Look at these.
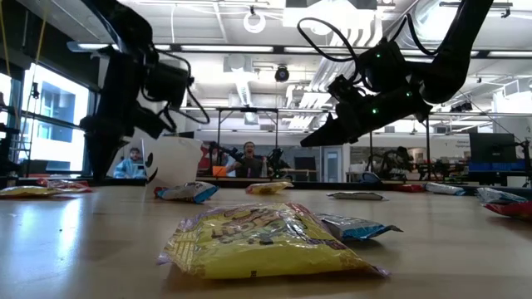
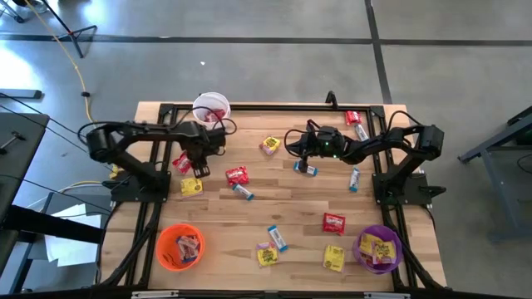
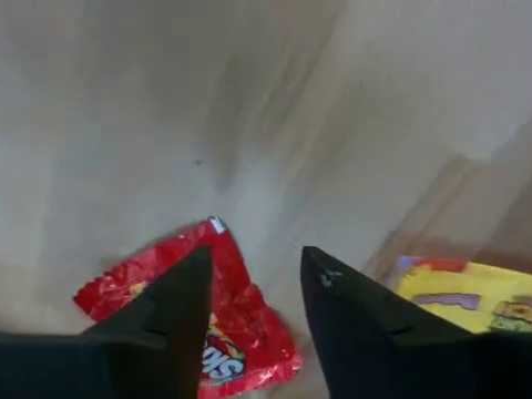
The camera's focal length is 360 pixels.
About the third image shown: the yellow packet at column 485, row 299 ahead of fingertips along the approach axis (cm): 1.3
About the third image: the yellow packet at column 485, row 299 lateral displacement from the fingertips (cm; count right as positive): 8.4
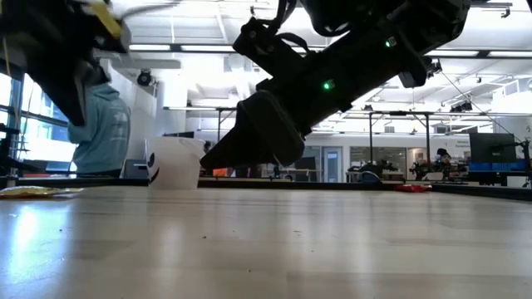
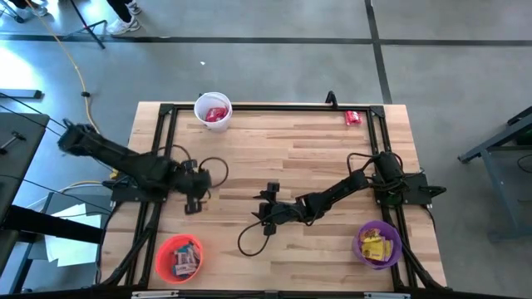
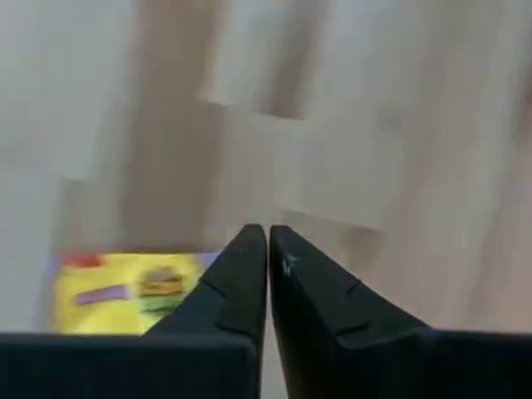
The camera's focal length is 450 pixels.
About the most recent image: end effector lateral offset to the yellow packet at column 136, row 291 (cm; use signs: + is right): -5.2
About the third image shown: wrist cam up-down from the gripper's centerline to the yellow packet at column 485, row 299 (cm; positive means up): -2.2
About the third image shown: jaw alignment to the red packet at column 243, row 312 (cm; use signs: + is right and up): (-0.3, -4.0)
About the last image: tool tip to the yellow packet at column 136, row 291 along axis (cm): 7.2
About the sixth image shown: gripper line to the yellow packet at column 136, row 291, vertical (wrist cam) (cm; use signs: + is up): -6.4
